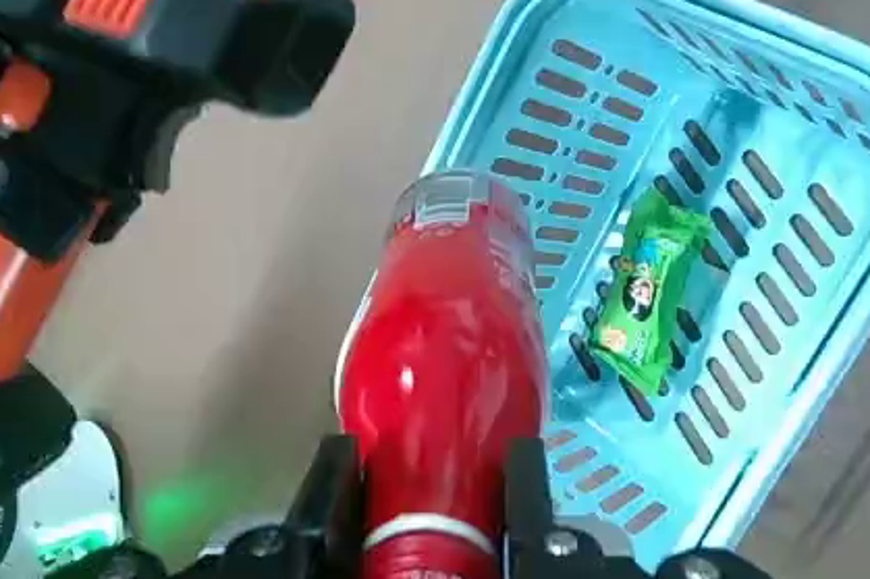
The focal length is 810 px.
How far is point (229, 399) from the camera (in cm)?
80.7
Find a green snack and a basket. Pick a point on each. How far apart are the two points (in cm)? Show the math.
Green snack: pixel (665, 235), depth ≈ 51.5 cm
Basket: pixel (628, 75), depth ≈ 51.0 cm
Difference in the image plane ≈ 10.5 cm
Depth difference = 51.5 - 51.0 = 0.5 cm
Distance = √(difference in the image plane² + depth difference²) = √(10.5² + 0.5²) = 10.5 cm
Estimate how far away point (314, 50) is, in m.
0.238
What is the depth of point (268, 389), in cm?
77.6
